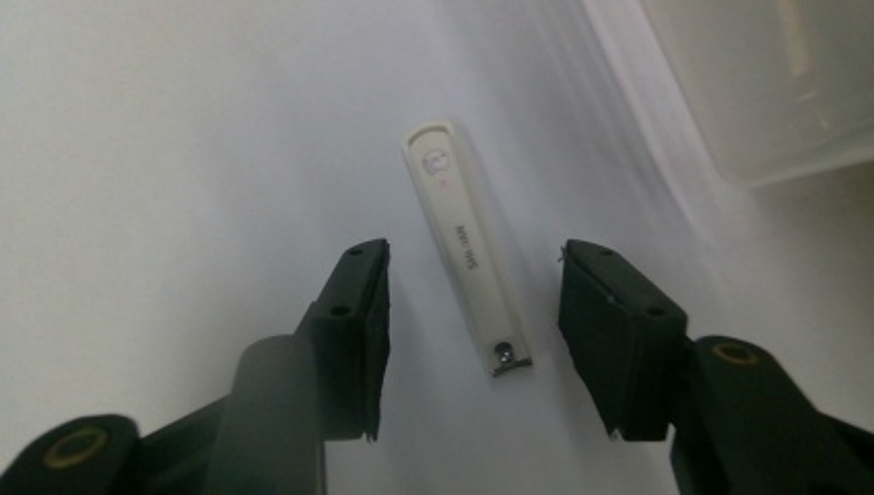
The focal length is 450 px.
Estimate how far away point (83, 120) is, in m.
0.15
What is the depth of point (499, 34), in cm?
12.6
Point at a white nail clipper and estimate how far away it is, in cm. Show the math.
Location: (468, 248)
Edges: (424, 125), (506, 370)
Size in the image = √((506 − 424)² + (370 − 125)²) = 258 px
Physical size ≈ 7.3 cm
Depth = focal length × physical size / size in the image = 450 × 7.3 / 258 = 12.7 cm
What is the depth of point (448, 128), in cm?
12.6
